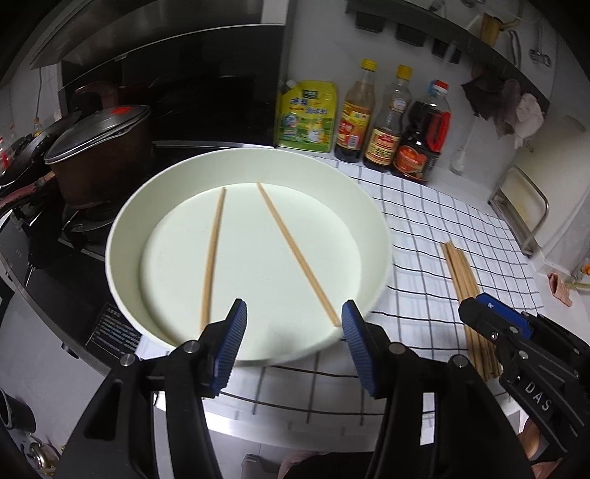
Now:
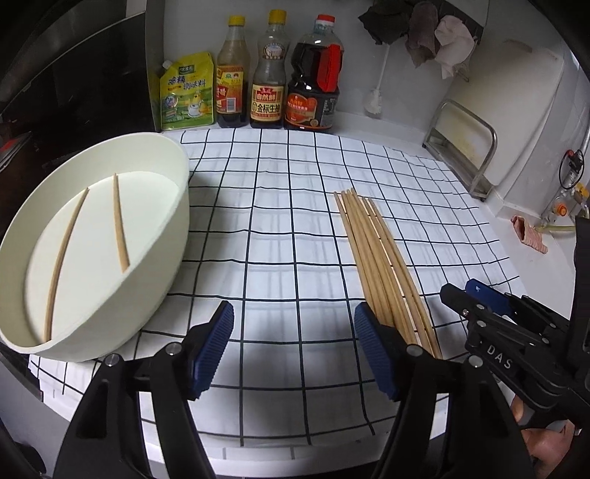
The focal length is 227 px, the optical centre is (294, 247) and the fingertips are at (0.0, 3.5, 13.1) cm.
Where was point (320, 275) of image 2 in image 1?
[440, 304]
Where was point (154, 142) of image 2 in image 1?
[319, 169]
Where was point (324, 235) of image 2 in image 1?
[439, 275]
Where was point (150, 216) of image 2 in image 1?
[328, 243]
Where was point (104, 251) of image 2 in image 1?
[280, 263]
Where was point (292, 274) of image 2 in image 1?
[424, 302]
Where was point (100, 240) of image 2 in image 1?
[270, 250]
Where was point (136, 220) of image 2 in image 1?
[312, 242]
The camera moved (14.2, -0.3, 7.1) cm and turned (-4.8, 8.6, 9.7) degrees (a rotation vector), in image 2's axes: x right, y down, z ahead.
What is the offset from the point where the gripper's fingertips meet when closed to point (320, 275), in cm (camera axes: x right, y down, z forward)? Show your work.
In image 1: (440, 304)
Lens distortion: too large to triangulate
Depth by eye ~ 21.9 cm
Right of the camera = (x - centre x) * depth / focal length = (320 - 294) * 21.9 / 227 = 2.5 cm
Down from the camera = (y - centre y) * depth / focal length = (275 - 247) * 21.9 / 227 = 2.7 cm
Offset = (right, down, depth) - fingertips = (2.5, 2.7, 21.9) - (0.0, 3.5, 13.1) = (2.5, -0.8, 8.8) cm
Would closing now pinch that exact spot? no
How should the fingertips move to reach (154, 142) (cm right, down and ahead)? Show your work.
In image 1: (319, 169)
Lens distortion: too large to triangulate
Depth by eye ~ 21.9 cm
Right of the camera ~ -17.4 cm
Down from the camera ~ -13.1 cm
Offset = (right, down, depth) - fingertips = (-17.4, -13.1, 21.9) - (0.0, 3.5, 13.1) = (-17.4, -16.6, 8.8) cm
Would closing now pinch that exact spot? no
